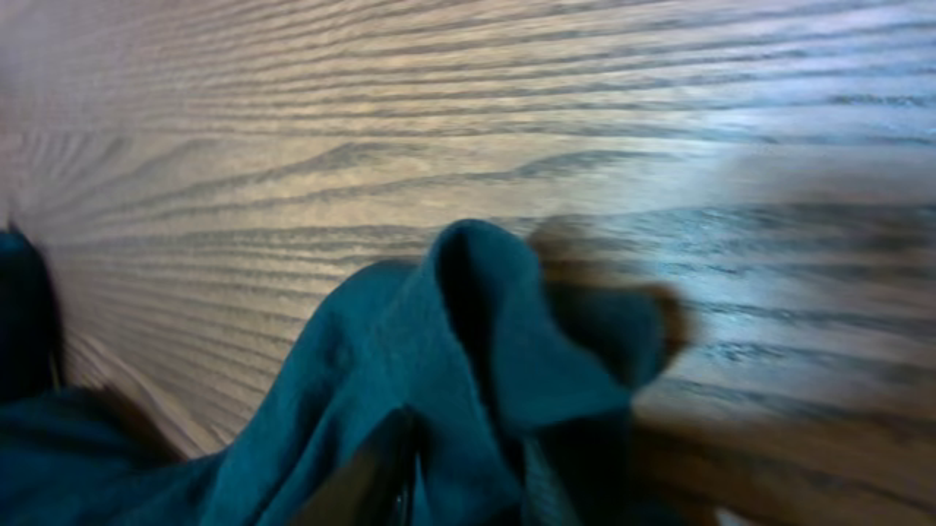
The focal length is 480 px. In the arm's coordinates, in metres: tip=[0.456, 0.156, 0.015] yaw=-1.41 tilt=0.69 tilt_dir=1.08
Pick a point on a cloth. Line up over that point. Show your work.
Cloth: pixel (553, 367)
Where the gripper would land: (518, 402)
Offset right in the picture ≈ 0.013 m
Offset up in the picture ≈ 0.012 m
Picture right, in the arm's axes = (cos(yaw), sin(yaw)) = (cos(-1.41), sin(-1.41)) = (0.160, -0.987)
Picture up, in the arm's axes = (-sin(yaw), cos(yaw)) = (0.987, 0.160)
Move = offset right × picture right + offset up × picture up = 0.013 × (0.160, -0.987) + 0.012 × (0.987, 0.160) = (0.014, -0.011) m
New position = tip + move = (0.456, 0.156) + (0.014, -0.011) = (0.470, 0.145) m
Distance to move = √(0.014² + (-0.011)²) = 0.018 m
Lined up before the move (within 0.02 m)? 0.018 < 0.02, so yes
